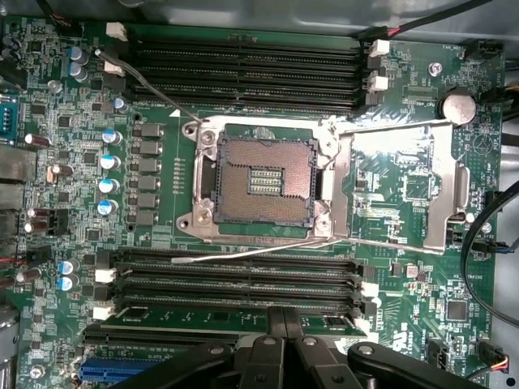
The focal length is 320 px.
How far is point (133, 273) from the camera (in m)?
0.19
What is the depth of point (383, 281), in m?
0.19
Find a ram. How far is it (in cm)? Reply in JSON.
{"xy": [195, 318], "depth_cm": 17.7}
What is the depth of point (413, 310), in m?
0.19
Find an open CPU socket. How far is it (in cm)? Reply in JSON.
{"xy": [255, 183], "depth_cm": 19.1}
